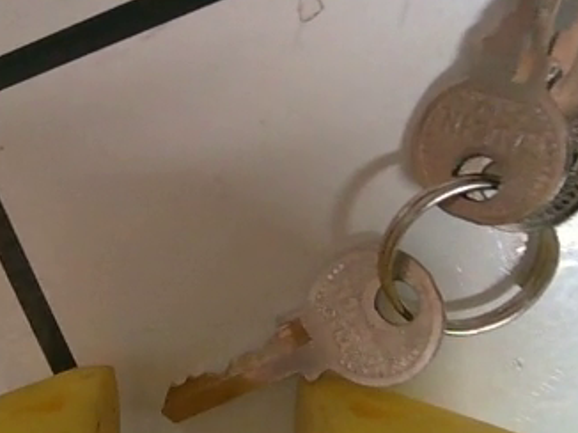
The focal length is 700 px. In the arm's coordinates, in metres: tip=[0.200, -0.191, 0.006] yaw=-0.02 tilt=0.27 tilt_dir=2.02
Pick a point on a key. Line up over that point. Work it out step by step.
Key: pixel (339, 334)
Where the gripper would land: (207, 403)
Error right in the picture ≈ 0.017 m
Error up in the picture ≈ 0.011 m
Picture right, in the arm's axes = (cos(yaw), sin(yaw)) = (cos(-0.02), sin(-0.02)) = (1.000, -0.020)
Picture up, in the arm's axes = (-sin(yaw), cos(yaw)) = (0.020, 1.000)
Move = error right × picture right + error up × picture up = 0.017 × (1.000, -0.020) + 0.011 × (0.020, 1.000) = (0.017, 0.011) m
Goal = tip + move = (0.200, -0.191) + (0.017, 0.011) = (0.217, -0.180) m
Length of the move = √(0.017² + 0.011²) = 0.02025 m
Lined up before moving (within 0.02 m)? 0.02025 ≥ 0.02, so no
